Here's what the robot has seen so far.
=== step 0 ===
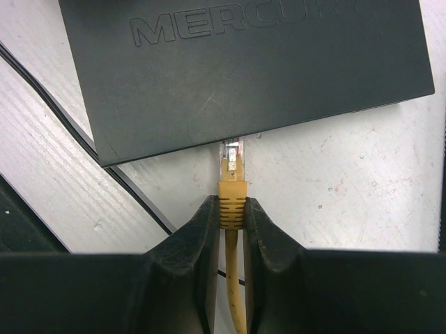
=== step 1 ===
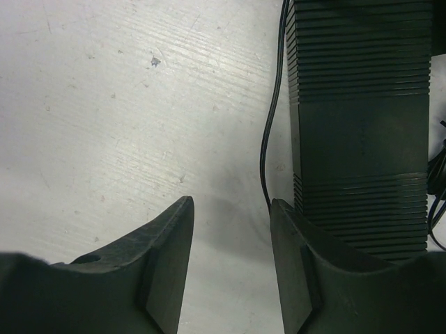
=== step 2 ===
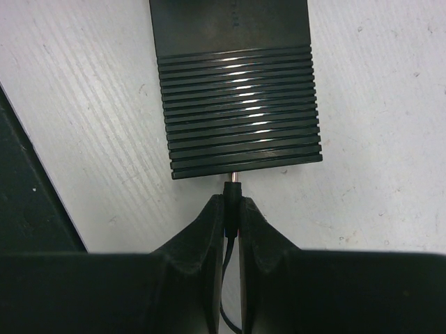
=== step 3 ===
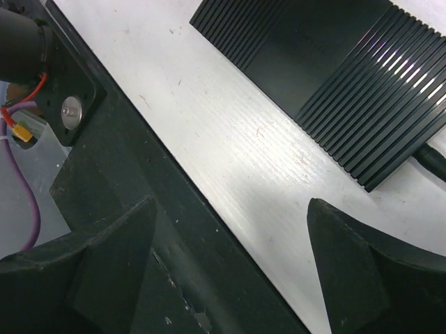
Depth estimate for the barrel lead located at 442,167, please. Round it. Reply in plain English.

In this image, the depth of the barrel lead located at 442,167 is roughly 0.13 metres.

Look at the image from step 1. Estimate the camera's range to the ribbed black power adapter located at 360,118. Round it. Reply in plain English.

From the lens, the ribbed black power adapter located at 360,118 is about 0.14 metres away.

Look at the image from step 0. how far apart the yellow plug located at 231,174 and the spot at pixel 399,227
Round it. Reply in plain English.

Between the yellow plug located at 231,174 and the spot at pixel 399,227, the distance is 0.11 metres.

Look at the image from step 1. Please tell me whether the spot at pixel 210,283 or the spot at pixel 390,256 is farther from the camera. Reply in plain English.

Out of the spot at pixel 210,283 and the spot at pixel 390,256, the one further from the camera is the spot at pixel 210,283.

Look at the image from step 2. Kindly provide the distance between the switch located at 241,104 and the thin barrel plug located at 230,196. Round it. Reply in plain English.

From the switch located at 241,104 to the thin barrel plug located at 230,196 it is 0.04 metres.

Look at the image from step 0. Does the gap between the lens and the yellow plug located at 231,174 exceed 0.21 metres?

No

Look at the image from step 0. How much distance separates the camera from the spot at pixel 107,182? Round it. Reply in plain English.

Measured from the camera, the spot at pixel 107,182 is 0.15 metres away.

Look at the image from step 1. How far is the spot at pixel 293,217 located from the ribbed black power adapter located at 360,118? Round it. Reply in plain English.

Measured in 3D, the distance from the spot at pixel 293,217 to the ribbed black power adapter located at 360,118 is 0.07 metres.

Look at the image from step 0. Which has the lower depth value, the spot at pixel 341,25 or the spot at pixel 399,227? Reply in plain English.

Between the spot at pixel 341,25 and the spot at pixel 399,227, the one closer to the camera is the spot at pixel 341,25.

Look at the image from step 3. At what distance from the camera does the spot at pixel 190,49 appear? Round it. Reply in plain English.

The z-distance from the camera to the spot at pixel 190,49 is 0.21 metres.

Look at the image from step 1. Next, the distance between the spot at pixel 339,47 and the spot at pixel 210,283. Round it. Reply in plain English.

The actual distance between the spot at pixel 339,47 and the spot at pixel 210,283 is close to 0.15 metres.

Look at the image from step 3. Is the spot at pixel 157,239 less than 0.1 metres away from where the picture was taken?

No

